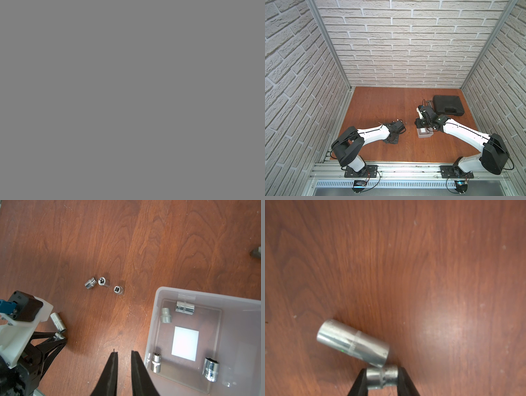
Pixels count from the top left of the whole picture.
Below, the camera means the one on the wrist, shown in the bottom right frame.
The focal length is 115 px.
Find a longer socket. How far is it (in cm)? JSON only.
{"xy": [352, 343], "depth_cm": 7.7}
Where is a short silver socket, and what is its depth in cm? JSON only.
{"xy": [383, 378], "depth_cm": 8.4}
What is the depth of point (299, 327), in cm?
9.2
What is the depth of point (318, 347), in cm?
9.6
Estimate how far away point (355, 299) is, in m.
0.084
